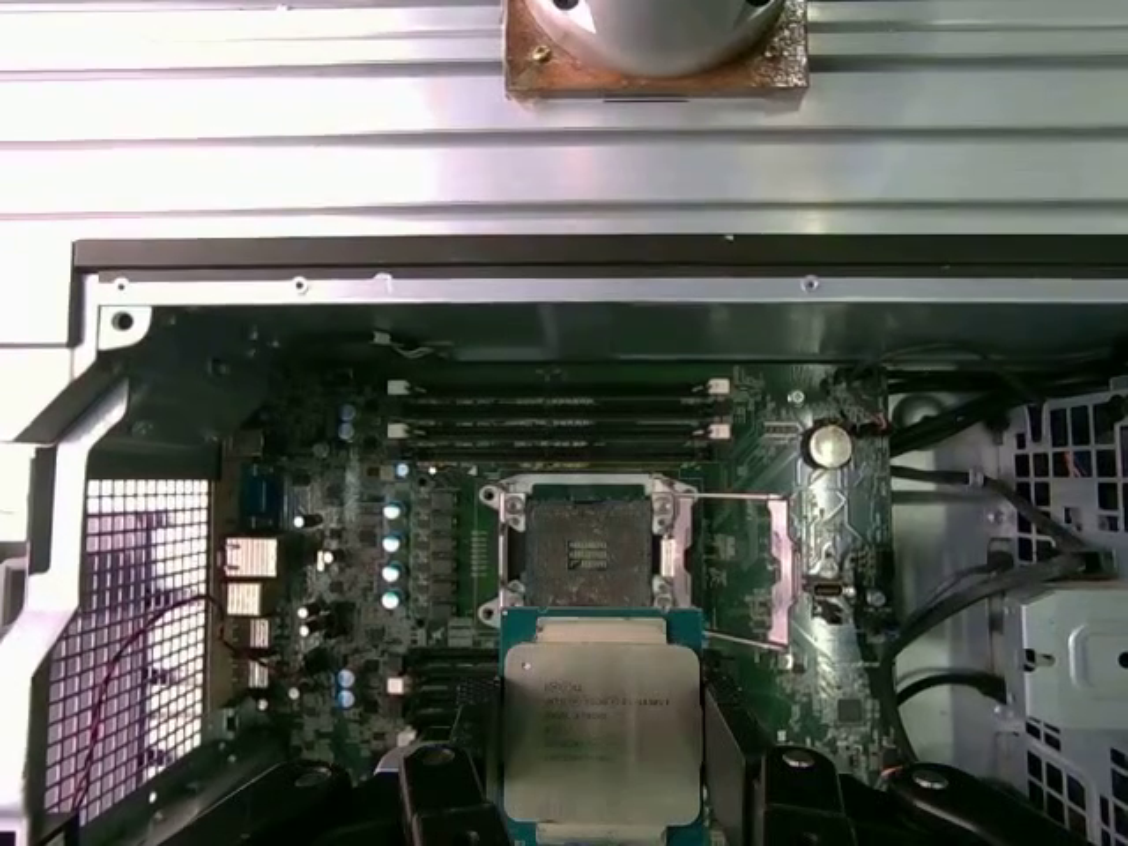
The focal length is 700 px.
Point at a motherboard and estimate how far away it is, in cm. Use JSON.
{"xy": [420, 497], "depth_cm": 33.3}
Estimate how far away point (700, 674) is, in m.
0.15
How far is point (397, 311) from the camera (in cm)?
19.5
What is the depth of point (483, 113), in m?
0.36
